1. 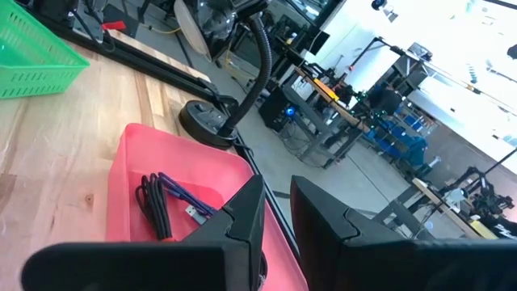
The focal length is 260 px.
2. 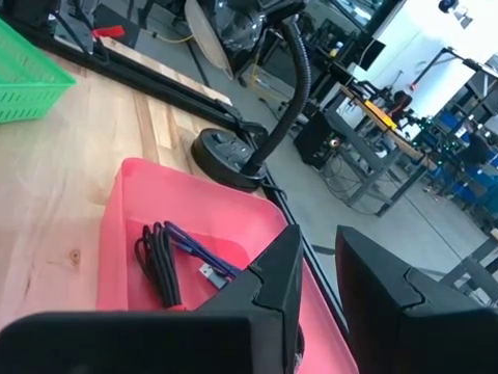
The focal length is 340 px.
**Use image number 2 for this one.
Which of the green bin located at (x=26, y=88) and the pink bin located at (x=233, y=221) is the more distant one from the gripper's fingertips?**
The green bin

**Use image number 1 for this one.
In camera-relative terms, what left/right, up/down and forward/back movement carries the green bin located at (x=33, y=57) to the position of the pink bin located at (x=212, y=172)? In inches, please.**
10.0 inches to the right, 6.6 inches down and 1.2 inches forward

